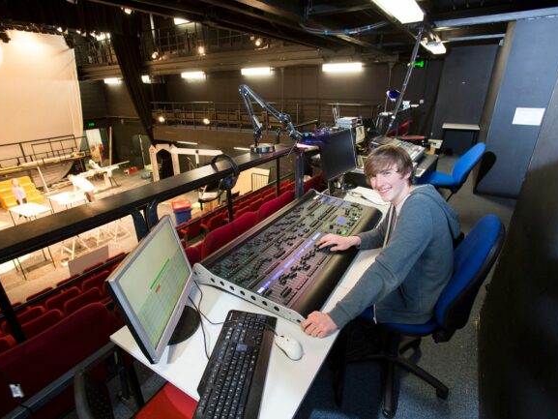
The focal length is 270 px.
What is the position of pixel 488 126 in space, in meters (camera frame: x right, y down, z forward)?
(3.31, -1.31, 4.38)

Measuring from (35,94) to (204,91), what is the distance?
5.74m

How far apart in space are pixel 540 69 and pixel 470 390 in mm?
4274

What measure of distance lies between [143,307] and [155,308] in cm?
8

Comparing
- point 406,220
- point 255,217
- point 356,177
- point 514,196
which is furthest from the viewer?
point 514,196

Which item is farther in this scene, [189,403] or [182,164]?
[182,164]

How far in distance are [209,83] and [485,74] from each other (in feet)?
29.4

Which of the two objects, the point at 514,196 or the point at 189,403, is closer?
the point at 189,403

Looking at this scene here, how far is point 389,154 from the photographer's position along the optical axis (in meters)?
1.25

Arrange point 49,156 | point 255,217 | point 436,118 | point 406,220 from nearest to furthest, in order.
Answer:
point 406,220 → point 255,217 → point 436,118 → point 49,156

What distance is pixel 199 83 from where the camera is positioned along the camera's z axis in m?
11.0

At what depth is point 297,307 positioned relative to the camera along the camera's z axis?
108cm

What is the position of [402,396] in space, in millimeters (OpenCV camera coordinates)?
(717, 1084, 1602)

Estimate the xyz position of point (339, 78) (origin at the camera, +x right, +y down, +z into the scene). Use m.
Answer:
(1.84, -3.96, 8.32)

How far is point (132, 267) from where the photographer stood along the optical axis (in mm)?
794

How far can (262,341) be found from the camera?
0.97 metres

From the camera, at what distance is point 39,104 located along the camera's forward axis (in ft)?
31.2

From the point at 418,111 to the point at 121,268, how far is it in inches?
358

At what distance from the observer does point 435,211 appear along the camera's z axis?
1158 mm

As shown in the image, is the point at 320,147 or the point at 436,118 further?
the point at 436,118

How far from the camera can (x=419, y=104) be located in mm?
7549

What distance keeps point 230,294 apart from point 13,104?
481 inches

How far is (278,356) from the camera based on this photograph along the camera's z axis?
944 millimetres
